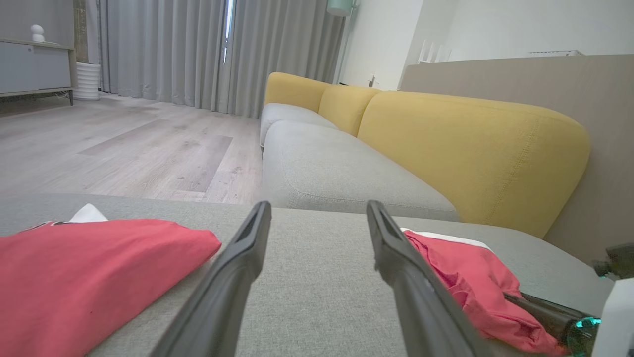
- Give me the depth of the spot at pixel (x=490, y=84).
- 43.7 inches.
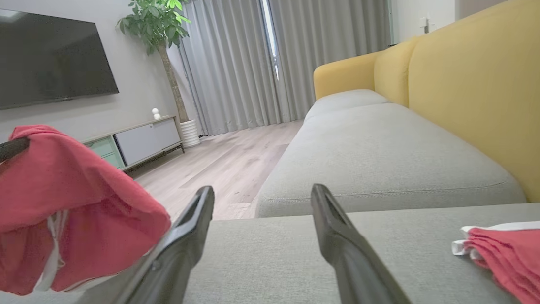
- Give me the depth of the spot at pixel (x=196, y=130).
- 135.0 inches.
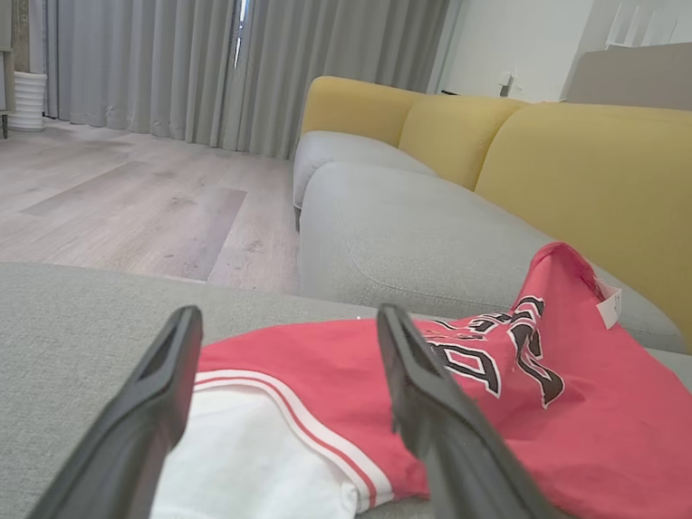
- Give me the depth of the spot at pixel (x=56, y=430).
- 8.2 inches.
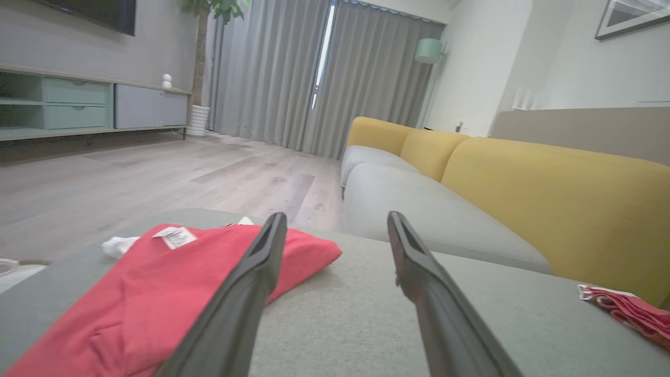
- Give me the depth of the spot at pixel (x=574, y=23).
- 61.2 inches.
